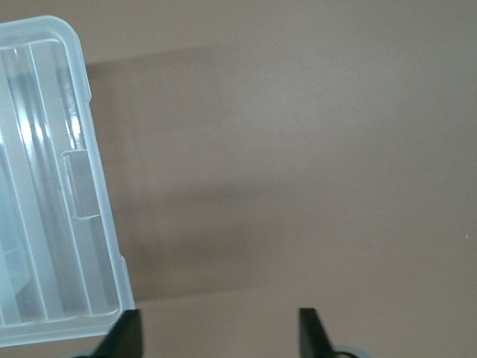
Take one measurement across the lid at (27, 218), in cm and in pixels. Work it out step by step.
Actual span ~ 41.0 cm
Endpoints: (5, 23), (42, 341)
Span in the image = sqrt((42 - 5)**2 + (341 - 23)**2) = 320 px
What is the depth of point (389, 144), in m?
0.585
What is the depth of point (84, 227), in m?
0.522
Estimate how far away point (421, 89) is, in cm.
57.0
